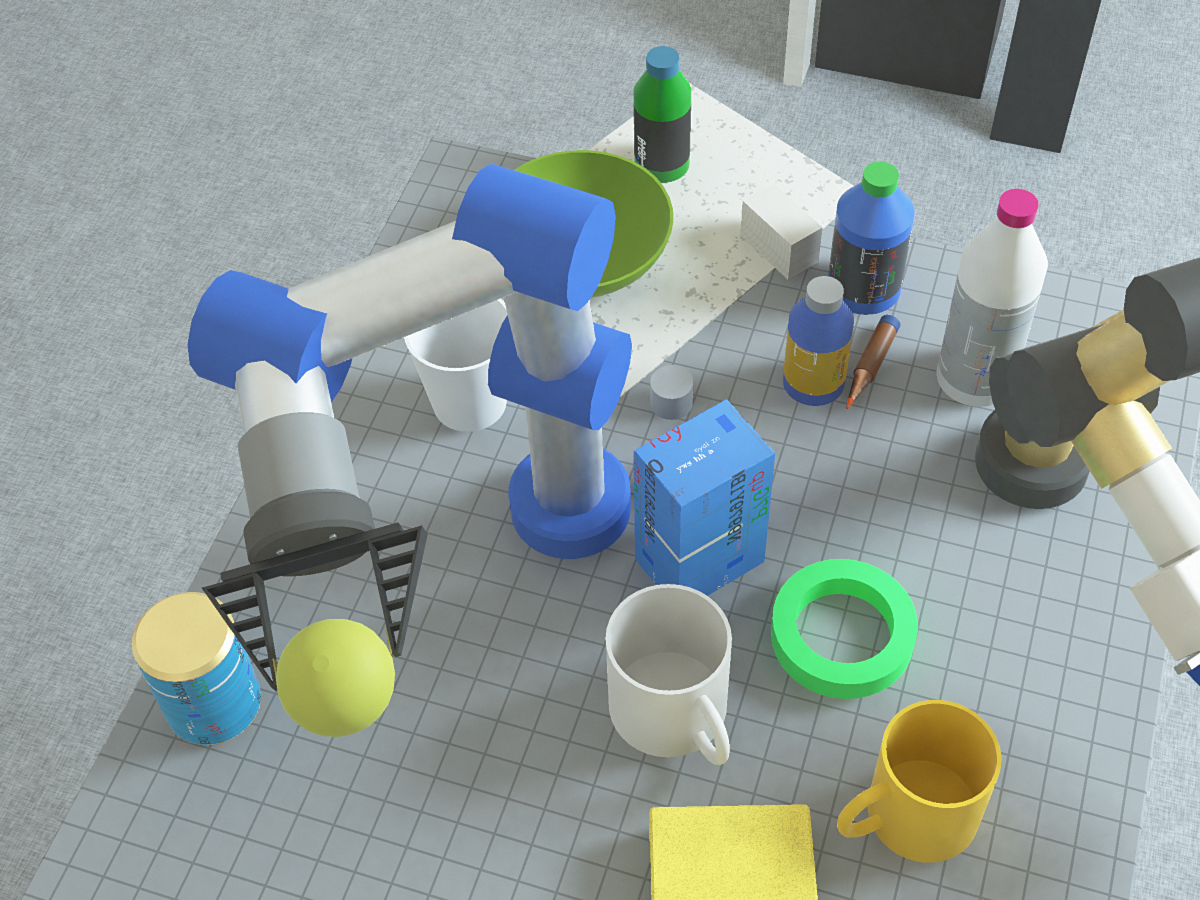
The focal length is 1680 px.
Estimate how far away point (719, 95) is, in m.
2.986
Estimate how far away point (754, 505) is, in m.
1.278
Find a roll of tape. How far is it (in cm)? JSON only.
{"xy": [833, 672], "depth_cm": 127.3}
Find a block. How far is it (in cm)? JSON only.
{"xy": [781, 231], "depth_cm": 150.9}
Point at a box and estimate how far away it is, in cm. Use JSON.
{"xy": [703, 501], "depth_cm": 122.6}
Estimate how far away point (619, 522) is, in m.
1.357
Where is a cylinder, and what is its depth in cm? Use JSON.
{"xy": [671, 392], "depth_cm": 142.8}
